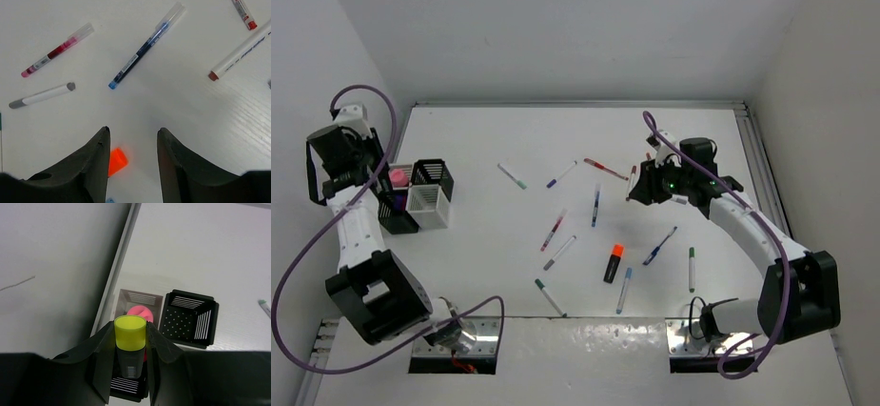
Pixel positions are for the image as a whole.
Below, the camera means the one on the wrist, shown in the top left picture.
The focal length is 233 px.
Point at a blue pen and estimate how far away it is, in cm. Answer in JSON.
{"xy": [145, 49], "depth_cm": 30.0}
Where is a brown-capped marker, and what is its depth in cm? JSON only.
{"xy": [254, 42], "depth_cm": 25.7}
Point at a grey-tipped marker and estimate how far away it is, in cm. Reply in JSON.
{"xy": [42, 96], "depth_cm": 35.5}
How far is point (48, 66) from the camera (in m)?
0.357
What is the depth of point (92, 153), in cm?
9.9
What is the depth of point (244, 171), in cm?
26.1
